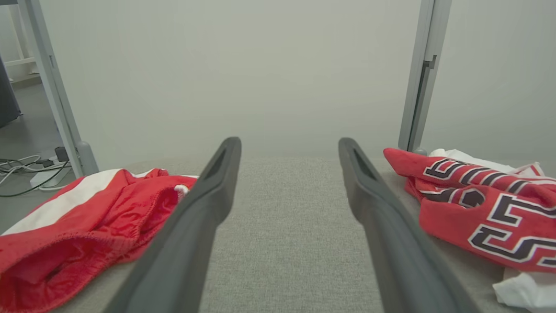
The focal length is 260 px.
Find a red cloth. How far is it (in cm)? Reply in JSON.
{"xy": [524, 220], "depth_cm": 19.6}
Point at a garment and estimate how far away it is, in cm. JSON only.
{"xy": [36, 258], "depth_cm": 19.5}
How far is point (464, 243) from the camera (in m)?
0.224
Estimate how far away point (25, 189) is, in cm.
95.0
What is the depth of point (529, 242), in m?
0.191
